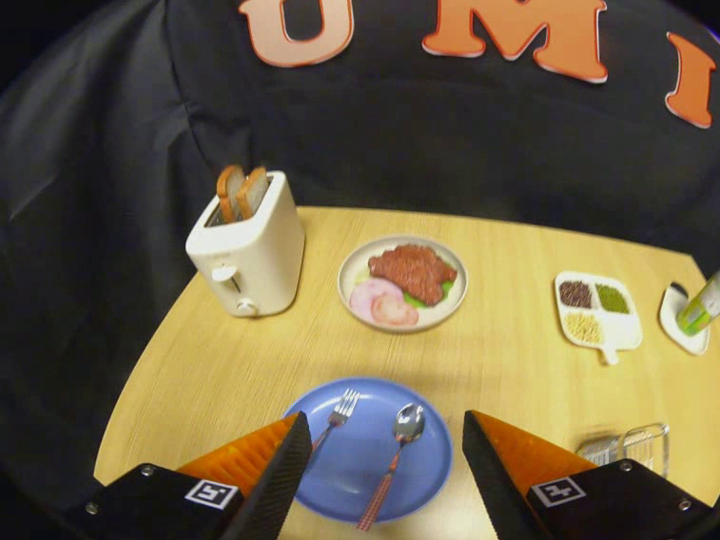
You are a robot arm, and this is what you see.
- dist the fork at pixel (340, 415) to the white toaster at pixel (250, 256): 9.7 inches
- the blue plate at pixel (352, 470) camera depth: 10.9 inches
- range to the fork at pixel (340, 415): 12.8 inches
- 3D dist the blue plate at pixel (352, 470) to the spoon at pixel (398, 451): 2.3 inches
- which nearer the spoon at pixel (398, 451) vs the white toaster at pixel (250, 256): The spoon
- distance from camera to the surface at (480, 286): 18.9 inches
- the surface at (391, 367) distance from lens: 15.1 inches
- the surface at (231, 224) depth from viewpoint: 15.2 inches
